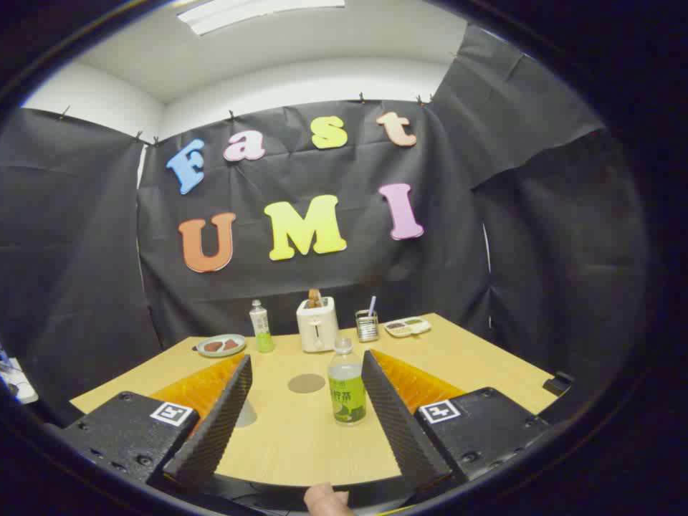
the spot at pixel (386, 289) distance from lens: 101.2 cm.
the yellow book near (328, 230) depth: No yellow book visible.
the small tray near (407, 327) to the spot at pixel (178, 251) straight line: 110.5 cm.
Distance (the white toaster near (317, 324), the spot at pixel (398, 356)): 27.1 cm.
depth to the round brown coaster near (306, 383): 47.9 cm.
